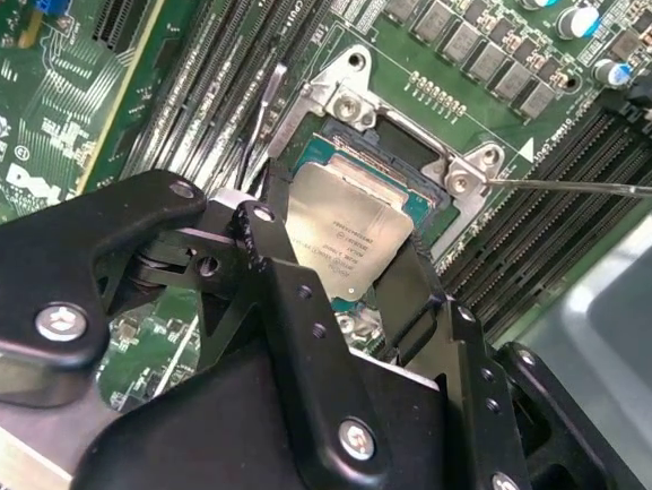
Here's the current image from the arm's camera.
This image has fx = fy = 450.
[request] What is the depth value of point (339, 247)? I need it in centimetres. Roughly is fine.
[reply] Close to 15 centimeters.
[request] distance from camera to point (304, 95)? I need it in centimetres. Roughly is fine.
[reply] Roughly 15 centimeters from the viewpoint.
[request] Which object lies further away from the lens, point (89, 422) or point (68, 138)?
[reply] Point (68, 138), I'd say.
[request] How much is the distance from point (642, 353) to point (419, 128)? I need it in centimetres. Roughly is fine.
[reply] ~10 centimeters
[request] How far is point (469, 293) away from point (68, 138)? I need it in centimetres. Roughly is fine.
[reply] roughly 16 centimeters
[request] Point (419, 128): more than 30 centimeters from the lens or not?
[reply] no
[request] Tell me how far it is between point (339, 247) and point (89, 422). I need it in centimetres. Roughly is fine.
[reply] It comes to 10 centimeters.
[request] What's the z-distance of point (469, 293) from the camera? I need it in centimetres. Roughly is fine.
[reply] 18 centimeters or so.
